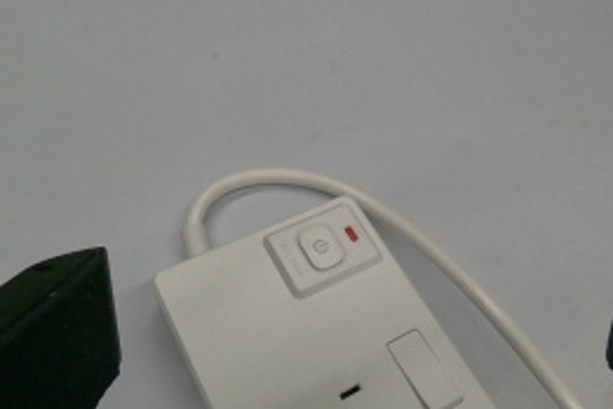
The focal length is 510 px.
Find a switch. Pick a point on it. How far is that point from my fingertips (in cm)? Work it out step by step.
Where the fingertips would meet: pixel (372, 295), depth ≈ 11.4 cm
Switch: pixel (430, 381), depth ≈ 17.4 cm
Ahead = object depth - fingertip depth = 17.4 - 11.4 = 6.0 cm
Right of the fingertips ≈ 2.5 cm
Down from the fingertips ≈ 3.4 cm
Straight-line distance = √(ahead² + right² + down²) = √(6.0² + 2.5² + 3.4²) = 7.3 cm
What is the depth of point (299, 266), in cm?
19.0
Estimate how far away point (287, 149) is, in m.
0.249
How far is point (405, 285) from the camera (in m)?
0.193
